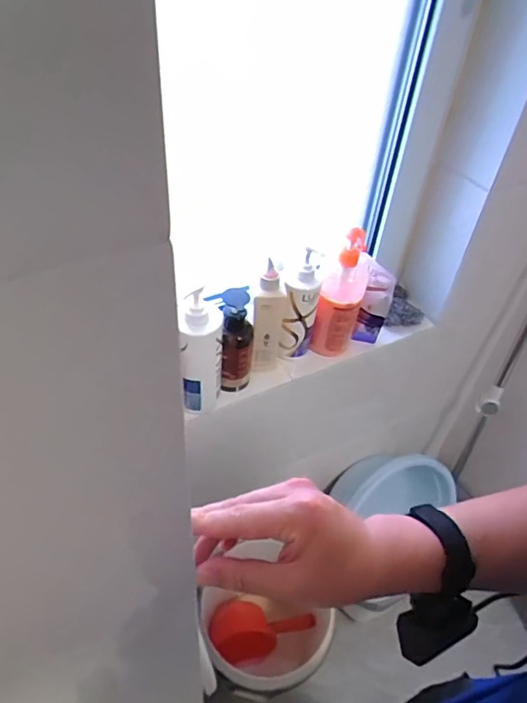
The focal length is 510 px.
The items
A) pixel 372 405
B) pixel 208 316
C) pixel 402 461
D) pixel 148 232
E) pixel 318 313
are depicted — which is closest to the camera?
pixel 148 232

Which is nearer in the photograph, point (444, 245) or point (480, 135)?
point (480, 135)

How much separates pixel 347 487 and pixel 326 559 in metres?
0.893

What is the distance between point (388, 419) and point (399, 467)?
7.38 inches

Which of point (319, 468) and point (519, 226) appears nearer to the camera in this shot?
point (519, 226)

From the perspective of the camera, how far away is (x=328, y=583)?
13.78 inches

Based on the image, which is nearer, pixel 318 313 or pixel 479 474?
pixel 318 313

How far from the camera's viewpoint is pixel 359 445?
4.550 feet

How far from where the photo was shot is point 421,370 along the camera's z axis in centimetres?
128.5

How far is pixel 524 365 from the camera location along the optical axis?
44.36 inches

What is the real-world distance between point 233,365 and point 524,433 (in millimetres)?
813

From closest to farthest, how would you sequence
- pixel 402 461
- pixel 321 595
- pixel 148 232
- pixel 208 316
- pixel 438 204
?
pixel 148 232
pixel 321 595
pixel 208 316
pixel 438 204
pixel 402 461

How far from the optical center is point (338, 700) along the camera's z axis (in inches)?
51.89

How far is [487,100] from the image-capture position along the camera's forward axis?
0.860 metres

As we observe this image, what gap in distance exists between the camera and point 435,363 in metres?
1.274

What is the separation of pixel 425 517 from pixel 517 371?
2.840ft

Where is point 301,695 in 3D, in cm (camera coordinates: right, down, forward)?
(9.8, 88.3, 131.8)

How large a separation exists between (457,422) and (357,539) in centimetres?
111.6

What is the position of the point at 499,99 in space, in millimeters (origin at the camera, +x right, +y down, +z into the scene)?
(400, -427, 869)

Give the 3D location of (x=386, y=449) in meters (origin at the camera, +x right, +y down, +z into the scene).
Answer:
(0.336, 0.268, 1.407)

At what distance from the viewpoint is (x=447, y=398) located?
4.374 ft

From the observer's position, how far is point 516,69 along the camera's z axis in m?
0.829

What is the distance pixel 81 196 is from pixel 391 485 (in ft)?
3.873
